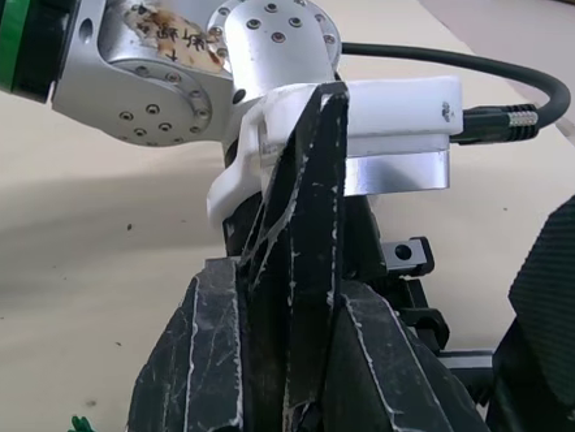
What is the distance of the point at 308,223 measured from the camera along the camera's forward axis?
7.4cm

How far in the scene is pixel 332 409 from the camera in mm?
77

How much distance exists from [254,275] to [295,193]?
0.055 ft

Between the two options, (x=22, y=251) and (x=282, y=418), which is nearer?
(x=282, y=418)

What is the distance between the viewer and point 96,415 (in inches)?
6.93

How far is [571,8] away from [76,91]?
0.54 m

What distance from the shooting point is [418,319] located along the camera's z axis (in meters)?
0.12

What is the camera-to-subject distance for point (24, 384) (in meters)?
0.18

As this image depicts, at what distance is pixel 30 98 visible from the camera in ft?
0.64

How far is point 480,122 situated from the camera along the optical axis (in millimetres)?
137

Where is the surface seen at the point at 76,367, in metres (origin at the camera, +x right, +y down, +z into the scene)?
(-0.081, 0.058, 0.189)

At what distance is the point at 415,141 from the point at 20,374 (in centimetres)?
16.6

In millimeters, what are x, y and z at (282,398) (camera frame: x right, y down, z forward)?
(-1, 29, 82)

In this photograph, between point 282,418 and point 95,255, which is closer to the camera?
point 282,418

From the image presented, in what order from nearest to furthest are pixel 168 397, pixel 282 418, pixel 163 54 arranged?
pixel 168 397 < pixel 282 418 < pixel 163 54

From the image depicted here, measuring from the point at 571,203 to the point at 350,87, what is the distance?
1.91 inches

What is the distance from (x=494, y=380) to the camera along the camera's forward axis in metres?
0.11

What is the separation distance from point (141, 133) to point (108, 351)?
0.297 feet

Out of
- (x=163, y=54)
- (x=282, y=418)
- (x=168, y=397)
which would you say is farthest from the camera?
(x=163, y=54)

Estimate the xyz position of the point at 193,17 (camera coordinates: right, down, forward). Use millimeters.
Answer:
(-38, -80, 205)

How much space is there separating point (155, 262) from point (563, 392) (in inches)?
7.19

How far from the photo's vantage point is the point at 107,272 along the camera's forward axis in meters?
0.23
